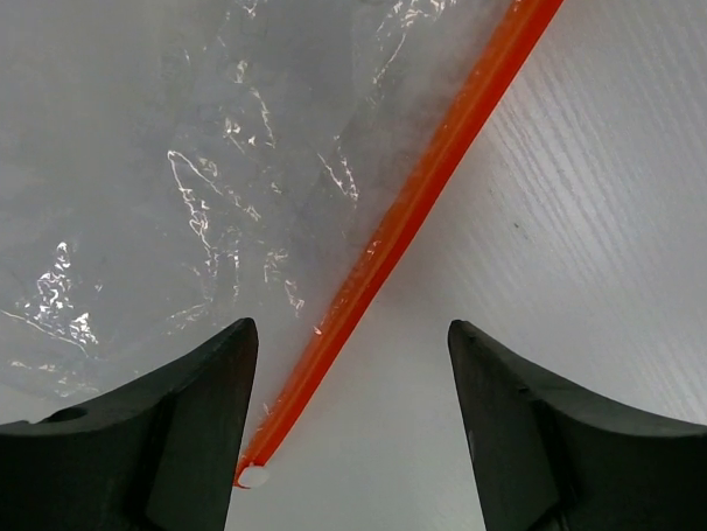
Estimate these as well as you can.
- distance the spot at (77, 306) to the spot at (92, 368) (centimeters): 3
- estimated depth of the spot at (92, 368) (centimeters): 22
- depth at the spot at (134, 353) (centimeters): 21
